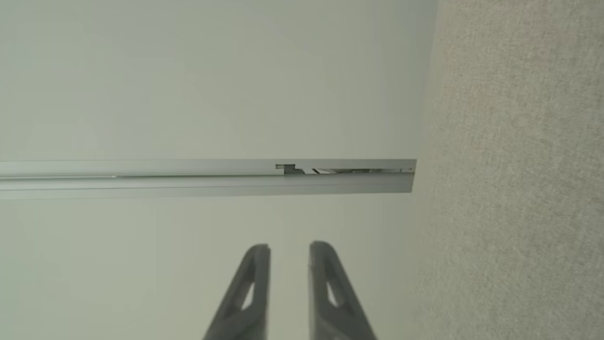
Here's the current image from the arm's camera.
How much distance separates the camera from the spot at pixel [427, 2]? In centimeters, please.
around 65.5cm
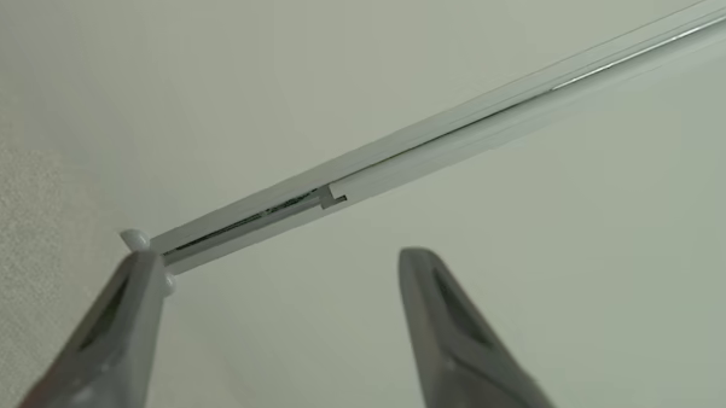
How much distance separates the camera from the spot at pixel [570, 365]? In centimeters, please.
around 95.0cm
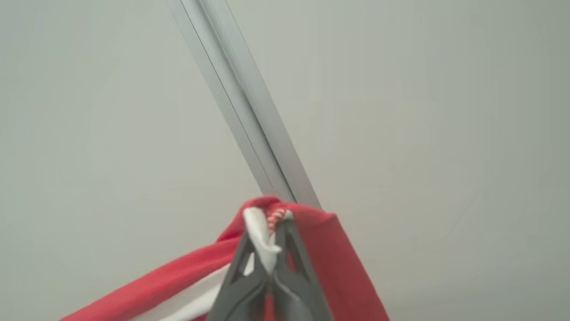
How much distance separates the camera from the spot at pixel [13, 298]? In centimeters, please.
around 69.5cm
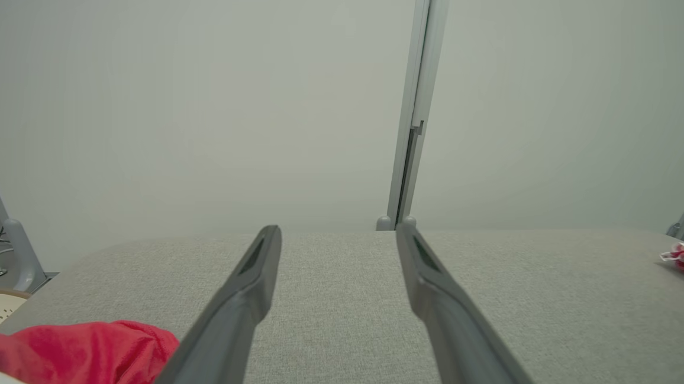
How much distance separates the camera from the spot at pixel [67, 285]? In centimeters, please.
around 32.7cm
